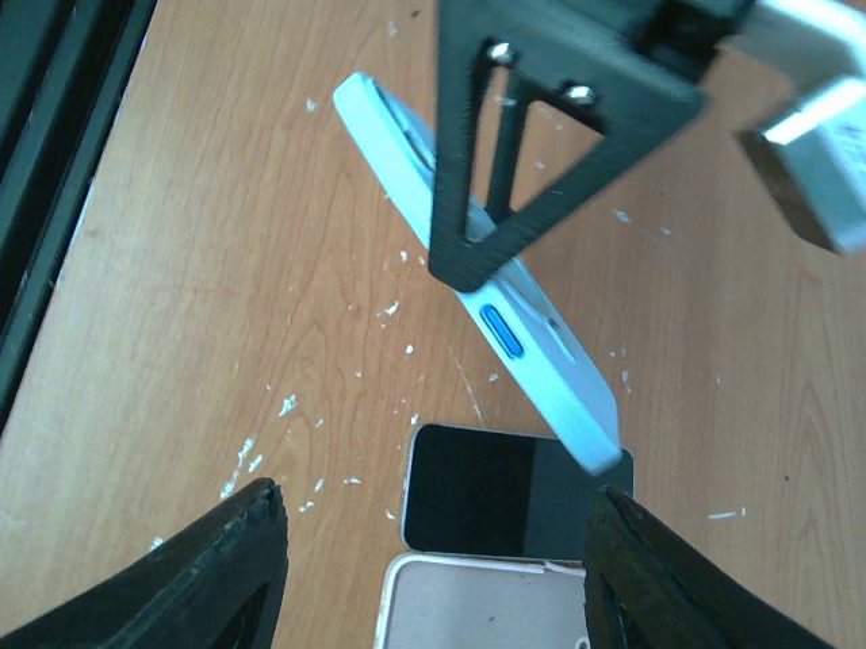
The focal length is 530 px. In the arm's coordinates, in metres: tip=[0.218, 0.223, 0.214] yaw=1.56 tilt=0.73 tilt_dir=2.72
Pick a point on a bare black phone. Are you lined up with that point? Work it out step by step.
Bare black phone: pixel (509, 494)
Spot straight below the gripper: (312, 445)
Offset right in the image ≈ 0.113 m
Offset up in the image ≈ -0.030 m
Image right, in the arm's axes = (cos(yaw), sin(yaw)) = (cos(1.56), sin(1.56)) = (0.011, 1.000)
Image up, in the arm's axes = (-sin(yaw), cos(yaw)) = (-1.000, 0.011)
Move = offset right · image right + offset up · image up = 0.113 · (0.011, 1.000) + (-0.030) · (-1.000, 0.011) = (0.031, 0.113) m
Target = tip + move = (0.218, 0.223) + (0.031, 0.113) = (0.249, 0.336) m
Distance to move = √(0.031² + 0.113²) = 0.117 m
Lined up (within 0.02 m)? 0.117 ≥ 0.02, so no
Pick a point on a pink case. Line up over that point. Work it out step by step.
Pink case: pixel (489, 609)
Spot straight below the gripper: (312, 445)
Offset right in the image ≈ 0.101 m
Offset up in the image ≈ -0.093 m
Image right, in the arm's axes = (cos(yaw), sin(yaw)) = (cos(1.56), sin(1.56)) = (0.011, 1.000)
Image up, in the arm's axes = (-sin(yaw), cos(yaw)) = (-1.000, 0.011)
Move = offset right · image right + offset up · image up = 0.101 · (0.011, 1.000) + (-0.093) · (-1.000, 0.011) = (0.094, 0.100) m
Target = tip + move = (0.218, 0.223) + (0.094, 0.100) = (0.312, 0.323) m
Distance to move = √(0.094² + 0.100²) = 0.137 m
Lined up to begin with (within 0.02 m)? 0.137 ≥ 0.02, so no
